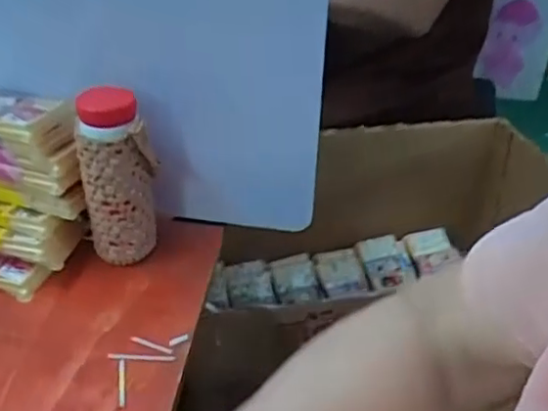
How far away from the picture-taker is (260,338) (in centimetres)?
69.8

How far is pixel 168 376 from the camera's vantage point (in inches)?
19.23

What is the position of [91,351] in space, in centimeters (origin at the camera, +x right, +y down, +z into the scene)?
(-14.2, 11.4, 49.7)

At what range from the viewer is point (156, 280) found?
573 millimetres

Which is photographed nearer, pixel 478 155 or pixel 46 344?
pixel 46 344

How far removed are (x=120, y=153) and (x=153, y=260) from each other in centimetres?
12.2

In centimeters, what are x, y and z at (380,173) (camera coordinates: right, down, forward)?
(18.6, -5.6, 109.9)

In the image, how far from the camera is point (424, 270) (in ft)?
3.72

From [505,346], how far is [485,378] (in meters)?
0.03

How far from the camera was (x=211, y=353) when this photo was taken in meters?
0.68

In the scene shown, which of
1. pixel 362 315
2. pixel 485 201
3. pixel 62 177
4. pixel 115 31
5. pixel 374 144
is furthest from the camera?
pixel 485 201

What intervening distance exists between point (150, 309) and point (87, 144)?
5.85 inches

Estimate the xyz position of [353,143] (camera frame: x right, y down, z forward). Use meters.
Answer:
(0.131, -0.102, 1.029)

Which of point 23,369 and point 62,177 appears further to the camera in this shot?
point 62,177

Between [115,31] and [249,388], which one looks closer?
[115,31]

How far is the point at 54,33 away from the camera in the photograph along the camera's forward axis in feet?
1.66

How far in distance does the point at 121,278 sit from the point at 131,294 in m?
0.03

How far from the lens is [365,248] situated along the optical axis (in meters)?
1.15

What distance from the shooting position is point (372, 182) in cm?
110.4

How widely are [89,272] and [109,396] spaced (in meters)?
0.15

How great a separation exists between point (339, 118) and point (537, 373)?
82.7 cm

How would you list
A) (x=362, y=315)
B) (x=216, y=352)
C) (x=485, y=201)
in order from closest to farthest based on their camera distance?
(x=362, y=315) < (x=216, y=352) < (x=485, y=201)

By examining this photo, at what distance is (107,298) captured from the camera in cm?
55.4
